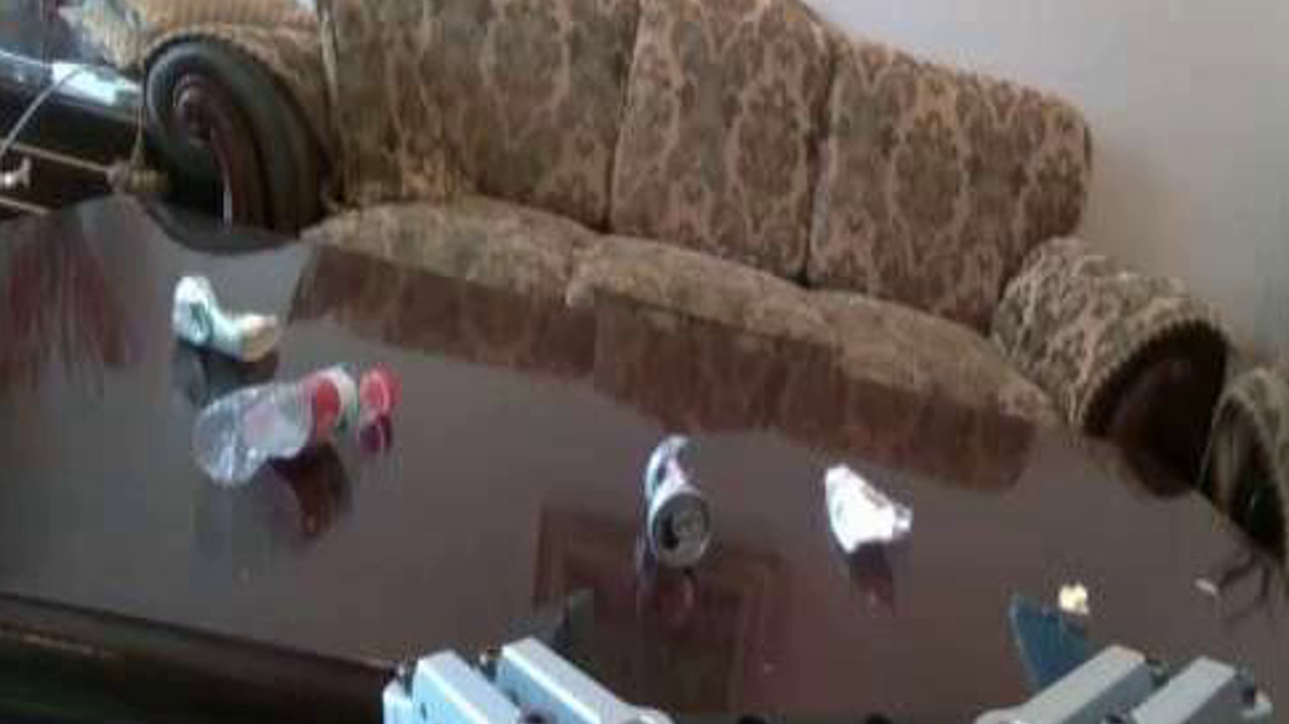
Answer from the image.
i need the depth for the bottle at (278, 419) 71.1 cm
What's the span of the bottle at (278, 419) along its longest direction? 19.4 cm
